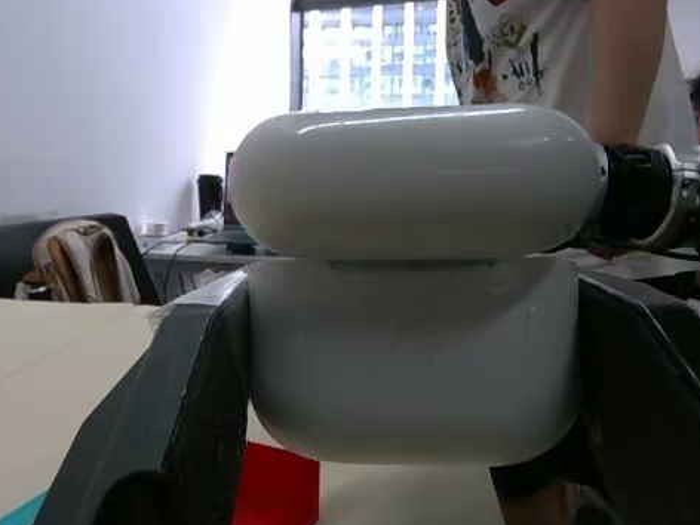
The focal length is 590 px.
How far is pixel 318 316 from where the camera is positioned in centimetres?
8.9

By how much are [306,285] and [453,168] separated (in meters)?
0.030

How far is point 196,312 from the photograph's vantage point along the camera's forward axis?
0.082 meters

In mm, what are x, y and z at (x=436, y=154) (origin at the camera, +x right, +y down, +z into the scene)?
(11, -14, 75)

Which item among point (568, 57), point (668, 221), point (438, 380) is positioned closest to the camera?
point (438, 380)

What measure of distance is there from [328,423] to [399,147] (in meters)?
0.042

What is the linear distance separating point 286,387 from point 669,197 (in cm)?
31.6

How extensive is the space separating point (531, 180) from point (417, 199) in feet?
0.048

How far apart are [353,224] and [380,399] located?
0.088ft

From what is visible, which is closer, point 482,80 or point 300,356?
point 300,356

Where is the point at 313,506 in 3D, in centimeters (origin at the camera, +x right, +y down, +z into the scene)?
(-2.0, 13.0, 31.2)

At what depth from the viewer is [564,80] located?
30.90 inches

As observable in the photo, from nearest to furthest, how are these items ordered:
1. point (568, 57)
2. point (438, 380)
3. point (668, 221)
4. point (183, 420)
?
point (183, 420) → point (438, 380) → point (668, 221) → point (568, 57)

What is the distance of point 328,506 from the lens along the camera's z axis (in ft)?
1.077

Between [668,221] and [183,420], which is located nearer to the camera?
[183,420]

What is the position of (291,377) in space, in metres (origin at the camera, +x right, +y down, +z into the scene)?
(-0.009, 0.018, 0.089)

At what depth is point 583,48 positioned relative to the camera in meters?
0.756

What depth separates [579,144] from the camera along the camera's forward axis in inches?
3.02

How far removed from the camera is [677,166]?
1.104 ft

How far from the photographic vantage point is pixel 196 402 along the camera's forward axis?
0.066 meters

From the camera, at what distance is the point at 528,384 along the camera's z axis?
0.083 meters

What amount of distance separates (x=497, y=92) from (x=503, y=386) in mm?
827

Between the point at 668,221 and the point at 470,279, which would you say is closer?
the point at 470,279
